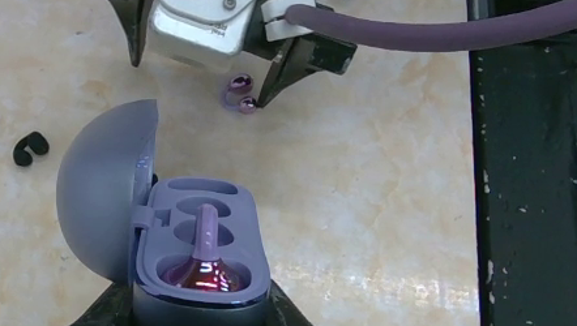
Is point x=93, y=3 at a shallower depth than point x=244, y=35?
No.
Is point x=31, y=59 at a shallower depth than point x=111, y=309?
No.
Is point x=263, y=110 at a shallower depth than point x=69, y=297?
No.
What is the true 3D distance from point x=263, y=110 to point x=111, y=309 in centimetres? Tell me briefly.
They're about 32.2cm apart.
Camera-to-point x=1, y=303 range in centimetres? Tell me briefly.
Maybe 32.9cm.
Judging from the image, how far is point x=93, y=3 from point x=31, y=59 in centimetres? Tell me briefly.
7.2cm or so.
